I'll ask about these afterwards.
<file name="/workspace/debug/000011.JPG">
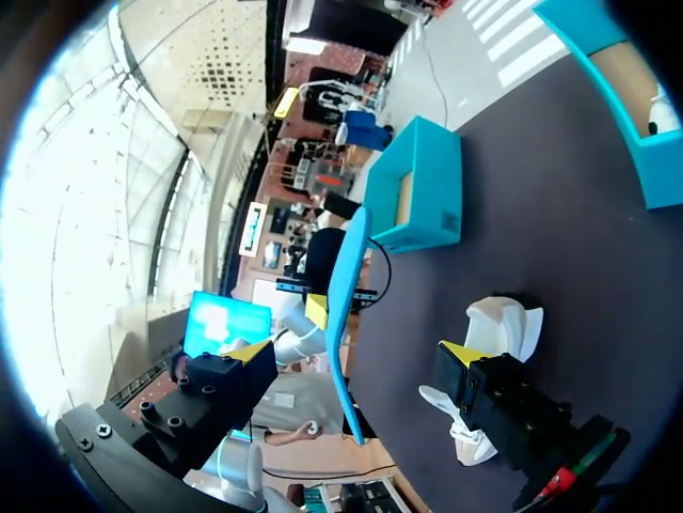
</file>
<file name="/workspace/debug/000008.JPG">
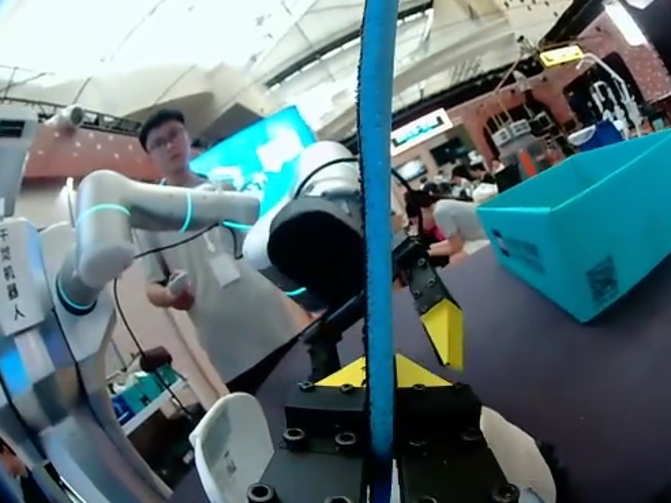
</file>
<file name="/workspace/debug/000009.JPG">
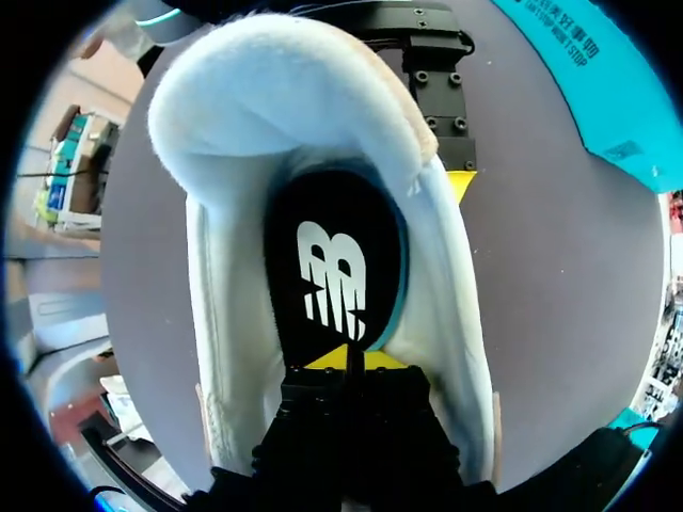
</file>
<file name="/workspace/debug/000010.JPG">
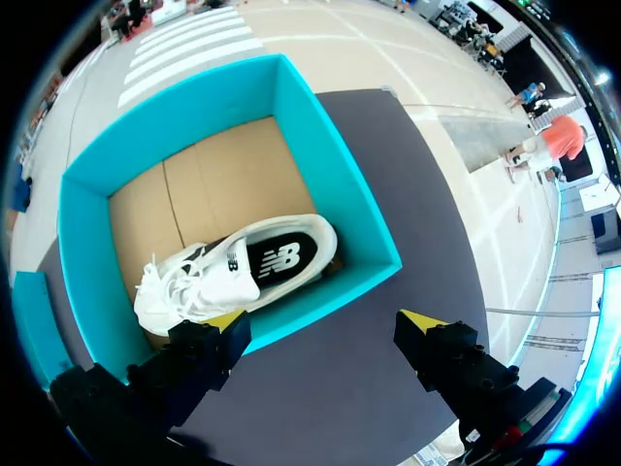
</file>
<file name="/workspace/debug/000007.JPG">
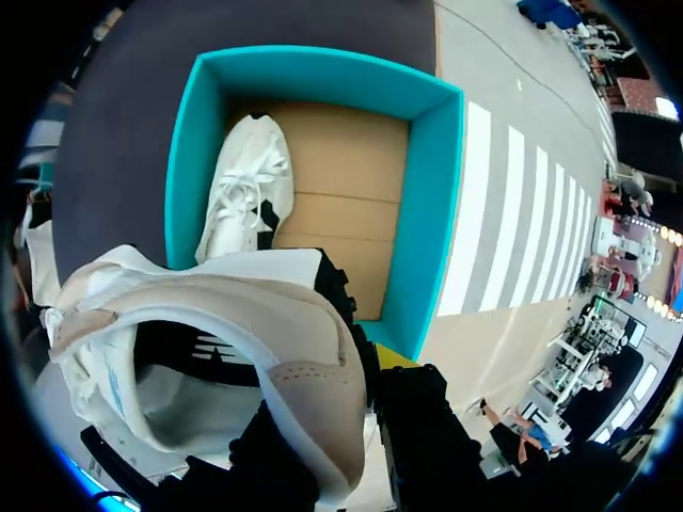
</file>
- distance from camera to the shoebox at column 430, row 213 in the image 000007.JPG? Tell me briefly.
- Looks like 26.0 cm.
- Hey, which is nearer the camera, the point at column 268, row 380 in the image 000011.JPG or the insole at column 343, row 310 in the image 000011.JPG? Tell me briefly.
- The point at column 268, row 380 in the image 000011.JPG is in front.
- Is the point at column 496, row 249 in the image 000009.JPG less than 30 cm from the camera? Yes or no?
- Yes
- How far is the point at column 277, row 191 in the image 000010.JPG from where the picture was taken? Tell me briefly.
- Roughly 29.5 cm from the viewpoint.
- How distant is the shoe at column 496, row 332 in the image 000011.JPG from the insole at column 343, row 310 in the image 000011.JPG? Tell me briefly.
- Just about 21.1 cm.
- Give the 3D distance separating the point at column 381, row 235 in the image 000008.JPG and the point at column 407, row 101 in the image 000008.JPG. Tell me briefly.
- Looks like 743.6 cm.
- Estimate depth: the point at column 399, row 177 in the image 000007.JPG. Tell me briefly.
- About 33.3 cm.
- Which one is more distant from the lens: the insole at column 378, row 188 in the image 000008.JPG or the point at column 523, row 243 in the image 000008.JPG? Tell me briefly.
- Farther: the point at column 523, row 243 in the image 000008.JPG
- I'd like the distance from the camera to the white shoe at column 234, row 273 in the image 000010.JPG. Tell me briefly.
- 16.8 cm, roughly.
